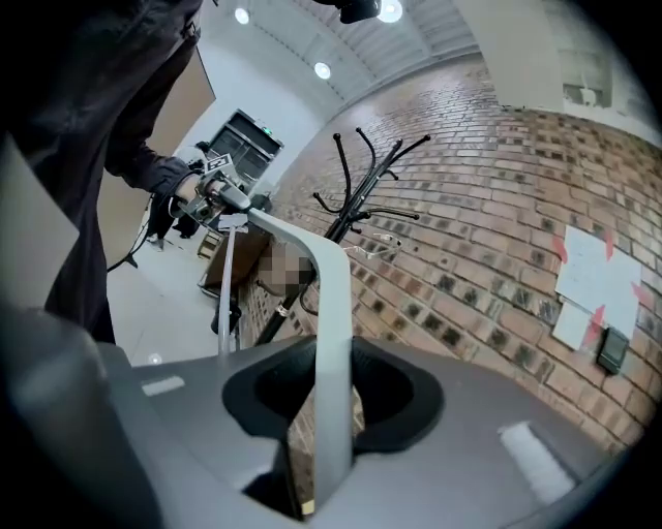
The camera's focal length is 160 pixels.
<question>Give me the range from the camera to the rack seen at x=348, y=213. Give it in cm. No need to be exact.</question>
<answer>48 centimetres</answer>
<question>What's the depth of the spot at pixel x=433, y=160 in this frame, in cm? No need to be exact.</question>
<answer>63 centimetres</answer>
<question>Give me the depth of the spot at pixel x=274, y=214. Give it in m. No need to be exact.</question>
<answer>2.41 metres</answer>
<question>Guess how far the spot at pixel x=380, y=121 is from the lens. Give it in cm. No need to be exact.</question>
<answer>134 centimetres</answer>
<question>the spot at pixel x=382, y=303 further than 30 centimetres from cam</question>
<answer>yes</answer>
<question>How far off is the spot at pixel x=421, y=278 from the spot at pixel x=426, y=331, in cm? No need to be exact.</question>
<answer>17 centimetres</answer>
